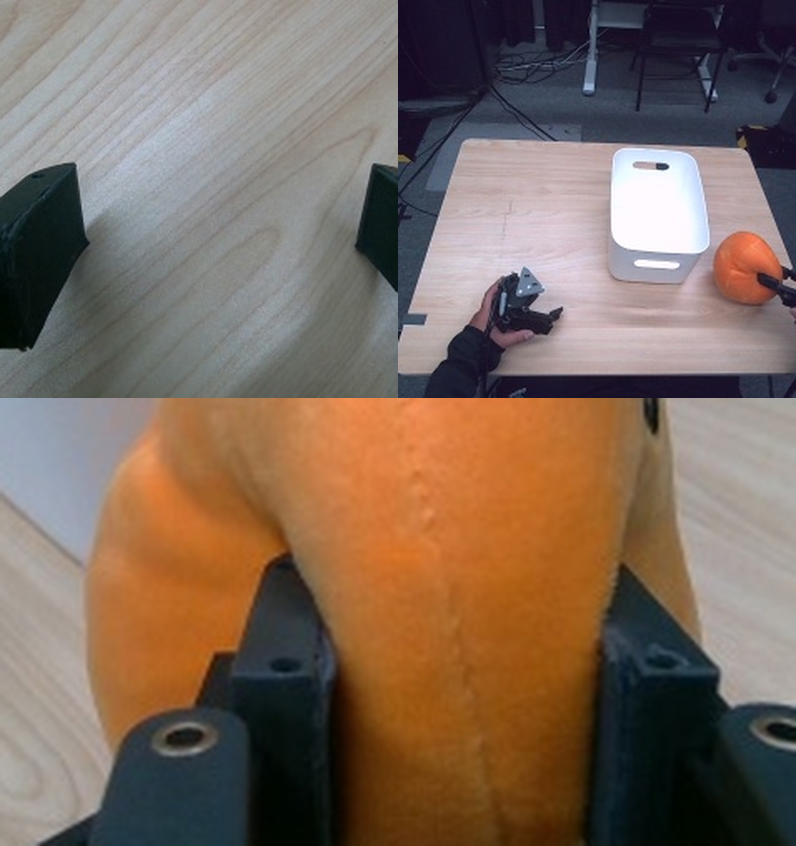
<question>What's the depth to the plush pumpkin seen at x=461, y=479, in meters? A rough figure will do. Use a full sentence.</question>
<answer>The scene depth at the plush pumpkin seen at x=461, y=479 is 0.07 m.</answer>
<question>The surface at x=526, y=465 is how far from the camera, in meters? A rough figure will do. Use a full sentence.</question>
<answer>From the lens, the surface at x=526, y=465 is about 0.07 m away.</answer>
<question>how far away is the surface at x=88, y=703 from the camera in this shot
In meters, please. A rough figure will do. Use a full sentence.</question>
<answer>The surface at x=88, y=703 is at a depth of 0.23 m.</answer>
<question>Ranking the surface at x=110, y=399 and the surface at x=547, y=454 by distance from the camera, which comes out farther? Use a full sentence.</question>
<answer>Of the surface at x=110, y=399 and the surface at x=547, y=454, the one farther from the camera is the surface at x=110, y=399.</answer>
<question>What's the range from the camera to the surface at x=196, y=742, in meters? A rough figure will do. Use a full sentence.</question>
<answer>From the viewpoint of this photo, the surface at x=196, y=742 is 0.07 m away.</answer>
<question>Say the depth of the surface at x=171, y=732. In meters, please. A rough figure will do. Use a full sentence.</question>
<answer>The z-distance from the camera to the surface at x=171, y=732 is 0.07 m.</answer>
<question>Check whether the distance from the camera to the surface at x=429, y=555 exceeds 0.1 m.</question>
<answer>nope</answer>
